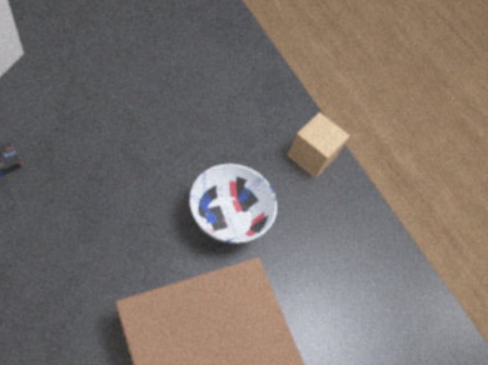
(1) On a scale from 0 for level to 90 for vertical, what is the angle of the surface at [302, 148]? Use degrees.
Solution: 89°.
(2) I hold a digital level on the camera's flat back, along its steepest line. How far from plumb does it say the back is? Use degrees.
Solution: 57°.
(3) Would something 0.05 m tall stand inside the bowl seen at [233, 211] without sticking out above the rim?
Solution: No.
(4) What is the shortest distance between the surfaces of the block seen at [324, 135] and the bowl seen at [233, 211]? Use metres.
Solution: 0.07 m.
